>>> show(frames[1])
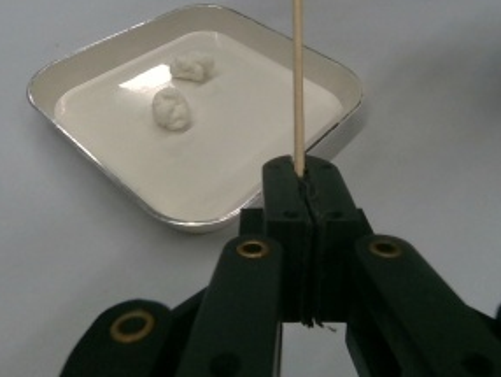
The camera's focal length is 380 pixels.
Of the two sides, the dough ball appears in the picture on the left.
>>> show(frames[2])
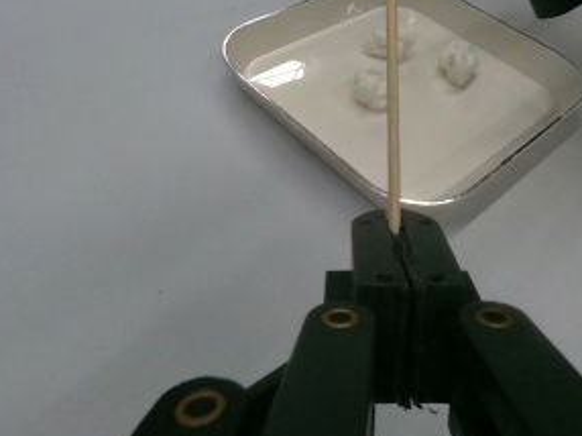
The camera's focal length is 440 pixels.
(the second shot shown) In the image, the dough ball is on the right.
